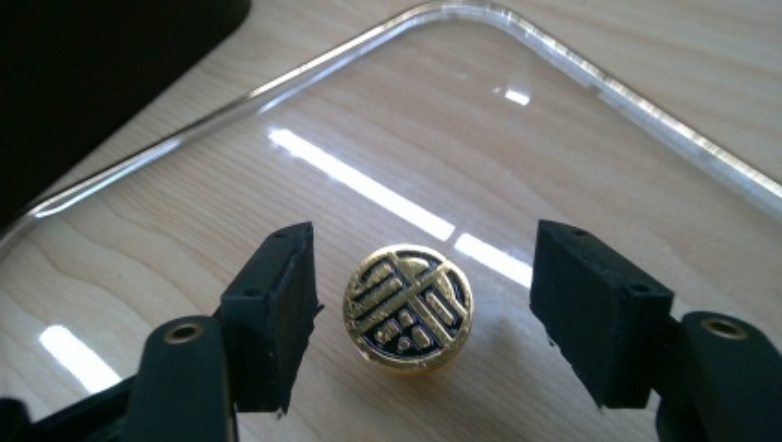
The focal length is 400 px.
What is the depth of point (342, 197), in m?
0.154
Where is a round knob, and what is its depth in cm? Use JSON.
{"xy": [408, 306], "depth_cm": 10.4}
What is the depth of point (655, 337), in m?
0.067
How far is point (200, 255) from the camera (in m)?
0.146
